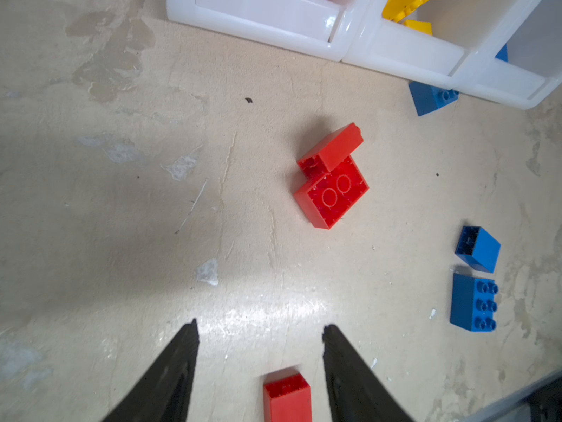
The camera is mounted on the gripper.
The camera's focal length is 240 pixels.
1. If the red lego at 286,393 is tapped gently on its right side as the camera sees it, so it shifts a bit, are the small blue lego at 473,304 and the red lego at 286,393 closer together or further apart afterwards? Answer in JSON.
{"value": "further apart"}
2. If the robot grabbed at the view's centre and missed the small blue lego at 473,304, which way should the next attempt move, right or left? Answer in JSON.
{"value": "right"}
